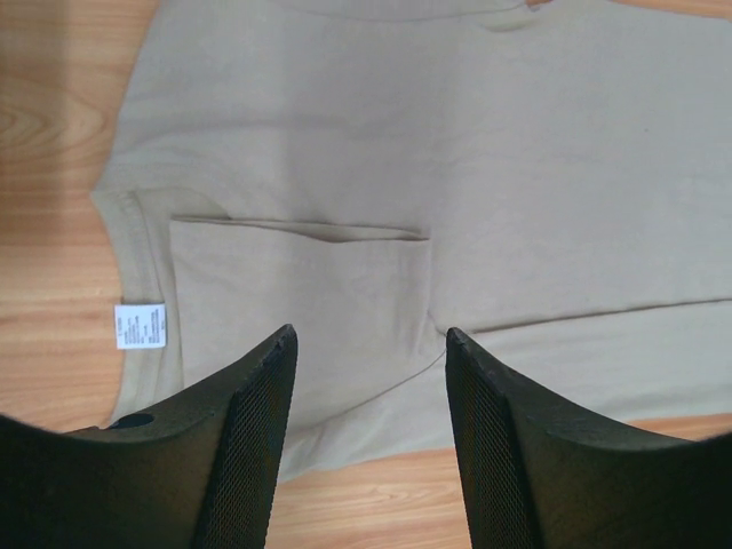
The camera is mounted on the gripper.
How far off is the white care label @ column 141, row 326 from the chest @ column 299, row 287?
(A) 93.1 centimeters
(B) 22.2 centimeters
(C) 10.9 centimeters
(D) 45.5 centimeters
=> C
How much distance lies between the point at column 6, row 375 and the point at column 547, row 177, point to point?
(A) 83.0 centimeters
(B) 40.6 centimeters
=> B
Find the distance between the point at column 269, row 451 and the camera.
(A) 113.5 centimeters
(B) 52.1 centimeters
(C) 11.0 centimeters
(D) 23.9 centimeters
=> C
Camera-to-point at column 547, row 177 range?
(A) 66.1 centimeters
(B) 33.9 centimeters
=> B
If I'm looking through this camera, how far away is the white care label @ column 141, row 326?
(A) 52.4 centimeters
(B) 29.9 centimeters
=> B
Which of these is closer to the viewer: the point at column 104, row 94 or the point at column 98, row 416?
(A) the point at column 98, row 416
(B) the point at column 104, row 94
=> B
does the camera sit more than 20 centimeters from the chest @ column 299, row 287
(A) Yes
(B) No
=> A
